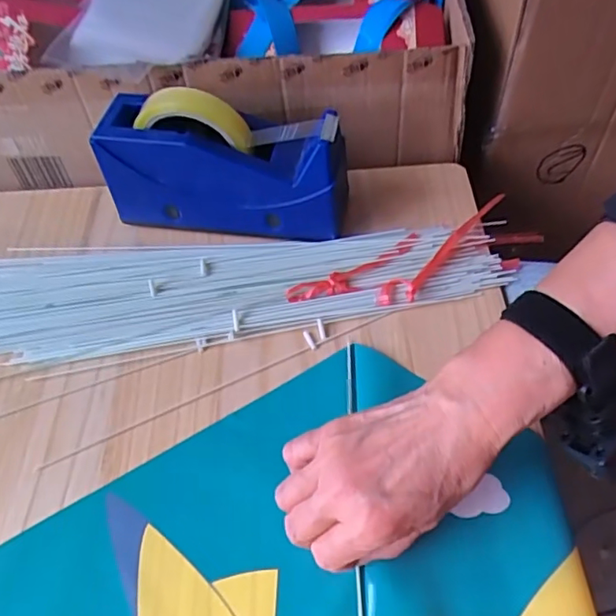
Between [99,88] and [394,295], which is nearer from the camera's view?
[394,295]

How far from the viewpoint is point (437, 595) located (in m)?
0.323

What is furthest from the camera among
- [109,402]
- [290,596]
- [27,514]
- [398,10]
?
[398,10]

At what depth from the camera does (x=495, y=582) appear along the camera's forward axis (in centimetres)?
32.5

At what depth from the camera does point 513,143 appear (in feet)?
1.826

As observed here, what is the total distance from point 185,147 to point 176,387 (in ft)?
0.610

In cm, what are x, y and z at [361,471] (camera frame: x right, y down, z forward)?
(2.8, 8.3, 28.0)

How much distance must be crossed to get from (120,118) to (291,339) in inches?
9.33

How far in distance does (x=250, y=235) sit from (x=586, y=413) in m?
0.309

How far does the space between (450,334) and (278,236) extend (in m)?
0.170

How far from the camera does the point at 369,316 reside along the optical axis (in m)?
0.436

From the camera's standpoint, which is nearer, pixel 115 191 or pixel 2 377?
pixel 2 377

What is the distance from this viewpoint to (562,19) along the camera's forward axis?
457 mm

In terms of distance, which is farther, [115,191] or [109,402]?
[115,191]

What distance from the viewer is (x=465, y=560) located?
0.333 metres

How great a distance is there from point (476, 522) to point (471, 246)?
222mm

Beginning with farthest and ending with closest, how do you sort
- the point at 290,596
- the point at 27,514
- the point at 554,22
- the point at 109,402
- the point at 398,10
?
the point at 398,10 > the point at 554,22 > the point at 109,402 > the point at 27,514 > the point at 290,596

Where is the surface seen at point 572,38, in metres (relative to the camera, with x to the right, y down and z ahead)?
(0.227, -0.231, 0.471)

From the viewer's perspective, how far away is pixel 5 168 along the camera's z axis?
576 millimetres

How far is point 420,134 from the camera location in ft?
1.731

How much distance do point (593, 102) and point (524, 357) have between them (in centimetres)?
36.8

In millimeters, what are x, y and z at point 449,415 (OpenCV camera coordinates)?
(72, 55, 281)

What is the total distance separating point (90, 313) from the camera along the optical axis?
0.446 metres
